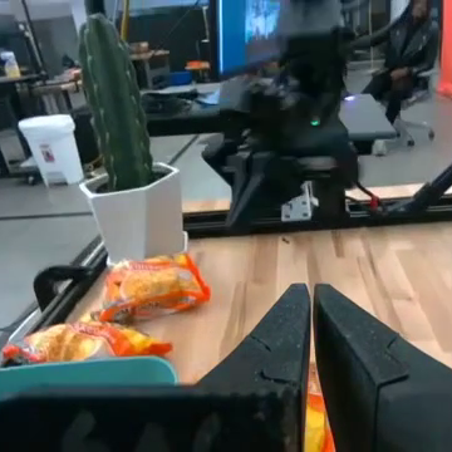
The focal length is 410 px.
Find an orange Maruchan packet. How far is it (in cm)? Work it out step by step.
Location: (78, 340)
Endpoints: (5, 346), (149, 336)
Size in pixels = sqrt((149 - 5)^2 + (346 - 336)^2) = 144 px
Actual size ≈ 15.3 cm
Depth = focal length * actual size / size in pixels = 410 * 15.3 / 144 = 43.6 cm
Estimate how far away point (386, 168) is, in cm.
332.8
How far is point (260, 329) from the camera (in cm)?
7.7
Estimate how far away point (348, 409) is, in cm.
7.2
